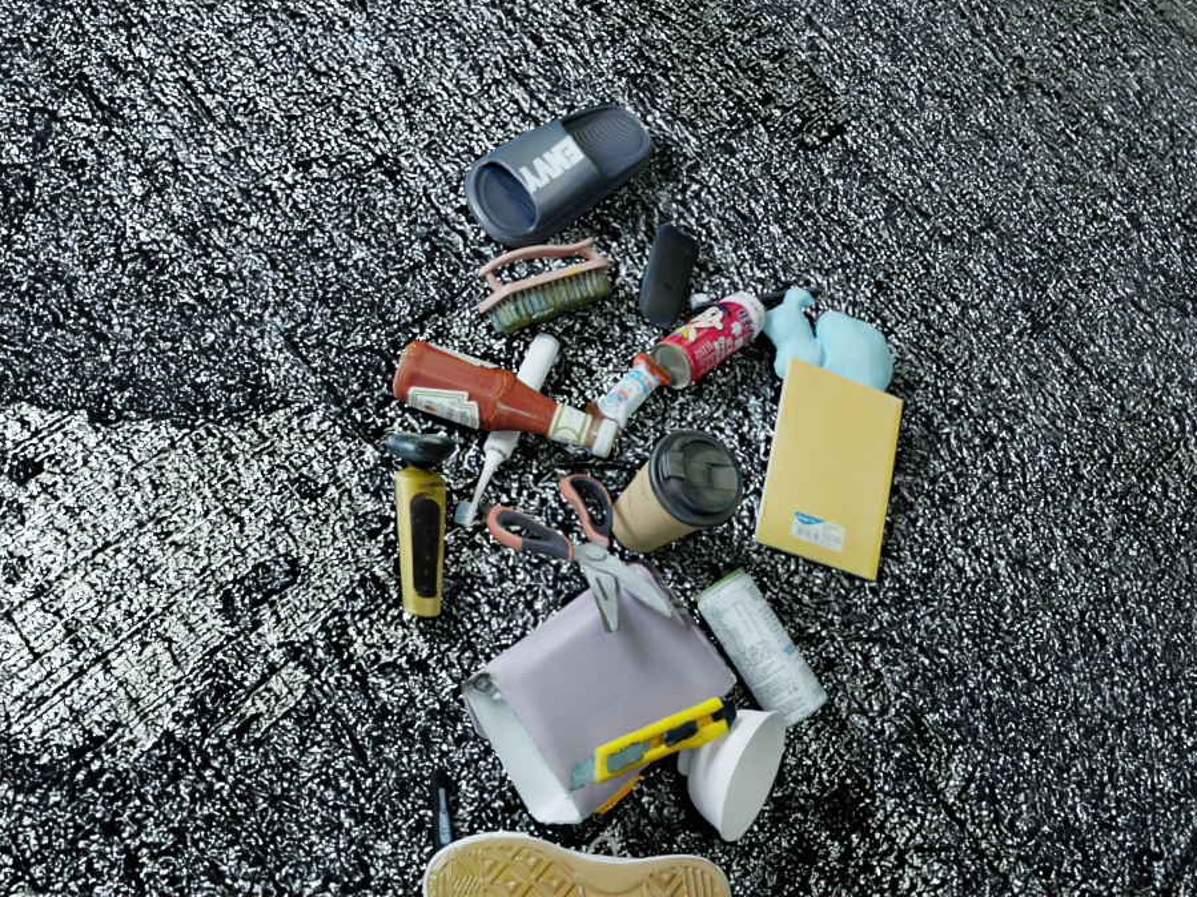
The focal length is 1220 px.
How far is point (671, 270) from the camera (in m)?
1.301
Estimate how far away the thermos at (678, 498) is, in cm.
112.1
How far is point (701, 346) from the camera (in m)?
1.252
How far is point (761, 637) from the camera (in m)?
1.114
